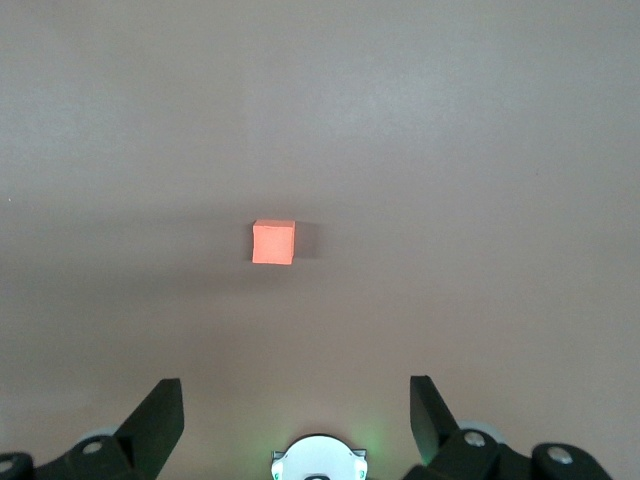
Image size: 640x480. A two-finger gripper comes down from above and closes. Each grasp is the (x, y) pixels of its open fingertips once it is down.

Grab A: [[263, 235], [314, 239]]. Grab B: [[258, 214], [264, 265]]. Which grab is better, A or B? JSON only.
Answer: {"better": "B", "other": "finger_hits_object"}

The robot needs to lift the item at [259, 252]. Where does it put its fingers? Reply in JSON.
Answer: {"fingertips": [[250, 239], [300, 241]]}

